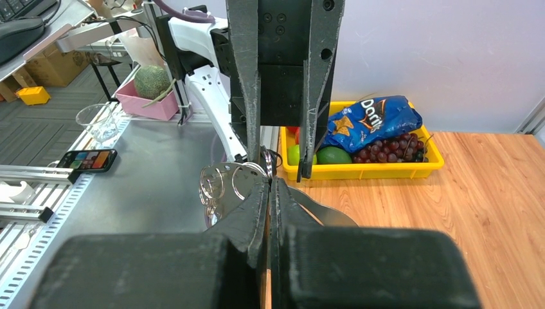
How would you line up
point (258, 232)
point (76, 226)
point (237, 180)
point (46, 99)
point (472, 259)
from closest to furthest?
point (258, 232)
point (237, 180)
point (472, 259)
point (76, 226)
point (46, 99)

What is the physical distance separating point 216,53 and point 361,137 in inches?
17.23

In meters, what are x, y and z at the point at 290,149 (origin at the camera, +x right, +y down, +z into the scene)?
(0.051, -0.009, 0.672)

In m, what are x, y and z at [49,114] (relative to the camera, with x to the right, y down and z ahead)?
(-1.802, -0.315, 2.229)

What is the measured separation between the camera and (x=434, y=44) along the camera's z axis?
2.178 ft

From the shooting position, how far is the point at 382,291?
0.030 m

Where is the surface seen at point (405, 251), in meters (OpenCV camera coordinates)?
(0.016, 0.012, 0.033)

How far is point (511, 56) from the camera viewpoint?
0.666 meters

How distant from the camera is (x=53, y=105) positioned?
2312mm

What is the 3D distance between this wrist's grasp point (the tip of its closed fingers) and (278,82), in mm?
96

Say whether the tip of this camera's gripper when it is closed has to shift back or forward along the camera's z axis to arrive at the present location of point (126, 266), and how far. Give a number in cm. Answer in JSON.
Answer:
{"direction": "back", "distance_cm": 11.7}

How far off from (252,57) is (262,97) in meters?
0.044

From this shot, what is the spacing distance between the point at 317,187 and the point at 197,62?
38.6cm

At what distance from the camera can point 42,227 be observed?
0.610 metres

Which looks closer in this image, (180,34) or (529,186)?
(180,34)

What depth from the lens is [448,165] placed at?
0.695 meters

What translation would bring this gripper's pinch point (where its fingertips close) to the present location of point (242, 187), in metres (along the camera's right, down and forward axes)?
(-0.011, 0.003, 0.020)

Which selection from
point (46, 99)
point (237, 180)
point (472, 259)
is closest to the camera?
point (237, 180)

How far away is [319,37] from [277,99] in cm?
5.7

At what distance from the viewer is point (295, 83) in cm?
21.1

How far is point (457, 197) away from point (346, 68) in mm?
413

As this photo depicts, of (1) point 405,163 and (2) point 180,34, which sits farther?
(1) point 405,163

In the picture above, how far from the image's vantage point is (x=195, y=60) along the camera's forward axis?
530 millimetres

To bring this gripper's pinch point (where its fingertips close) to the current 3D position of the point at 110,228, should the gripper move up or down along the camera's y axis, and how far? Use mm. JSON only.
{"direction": "down", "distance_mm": 150}

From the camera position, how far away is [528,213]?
59.8 cm

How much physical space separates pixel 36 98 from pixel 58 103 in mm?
167

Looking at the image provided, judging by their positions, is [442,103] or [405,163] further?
[442,103]
